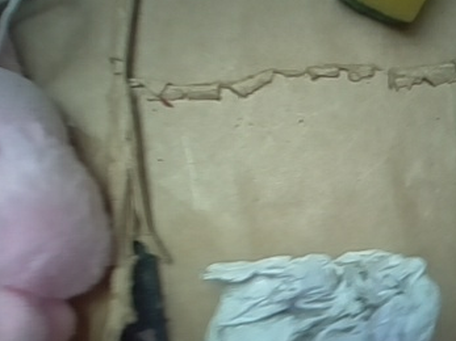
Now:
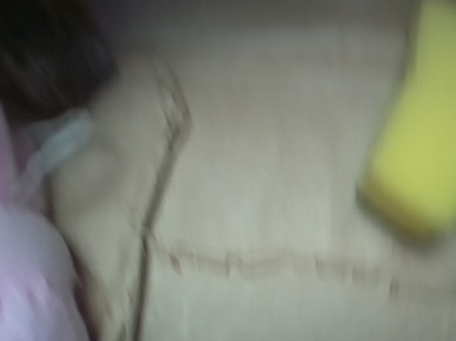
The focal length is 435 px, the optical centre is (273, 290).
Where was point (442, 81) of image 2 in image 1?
out of view
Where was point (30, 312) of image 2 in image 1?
[33, 148]
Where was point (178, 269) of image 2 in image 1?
[171, 109]
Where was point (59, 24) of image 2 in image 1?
out of view
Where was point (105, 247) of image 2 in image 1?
[93, 103]
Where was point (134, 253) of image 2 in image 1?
[123, 100]
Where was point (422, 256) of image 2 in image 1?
[414, 43]
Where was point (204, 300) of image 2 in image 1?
[204, 134]
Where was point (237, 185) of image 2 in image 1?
[211, 10]
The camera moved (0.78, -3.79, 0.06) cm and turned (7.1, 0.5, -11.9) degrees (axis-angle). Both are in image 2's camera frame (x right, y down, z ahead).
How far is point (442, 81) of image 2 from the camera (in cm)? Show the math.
In image 1: out of view, so can't triangulate
Estimated depth ≈ 10.9 cm
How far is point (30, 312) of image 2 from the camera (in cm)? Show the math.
In image 1: (33, 148)
Lens distortion: too large to triangulate
Estimated depth ≈ 10.3 cm
